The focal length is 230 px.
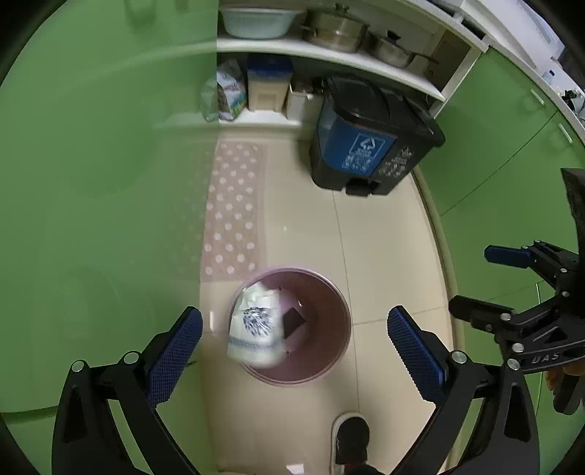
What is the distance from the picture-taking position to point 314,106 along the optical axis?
74.9 centimetres

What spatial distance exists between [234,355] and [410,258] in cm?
73.8

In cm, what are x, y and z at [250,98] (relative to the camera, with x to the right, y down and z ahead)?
(-17.9, -60.4, 75.6)

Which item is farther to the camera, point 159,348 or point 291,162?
point 291,162

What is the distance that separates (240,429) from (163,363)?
648 millimetres

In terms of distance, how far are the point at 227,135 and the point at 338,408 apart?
1.103m

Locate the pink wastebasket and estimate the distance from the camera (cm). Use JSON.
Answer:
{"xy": [326, 366], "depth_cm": 34.7}

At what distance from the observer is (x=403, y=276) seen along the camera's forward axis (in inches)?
30.12

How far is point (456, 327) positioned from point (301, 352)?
0.681 metres

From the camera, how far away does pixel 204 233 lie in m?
0.693

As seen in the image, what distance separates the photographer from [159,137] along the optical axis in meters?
0.262

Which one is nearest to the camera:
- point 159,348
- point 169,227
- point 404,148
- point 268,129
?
point 159,348

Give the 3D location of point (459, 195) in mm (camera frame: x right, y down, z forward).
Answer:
(649, -205, 692)

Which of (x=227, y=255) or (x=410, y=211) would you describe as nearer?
(x=227, y=255)

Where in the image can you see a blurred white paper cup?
[257, 325]

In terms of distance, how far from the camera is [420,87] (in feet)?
2.020

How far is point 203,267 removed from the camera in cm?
64.8

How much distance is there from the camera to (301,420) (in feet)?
1.712

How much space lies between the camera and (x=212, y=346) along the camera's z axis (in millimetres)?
566
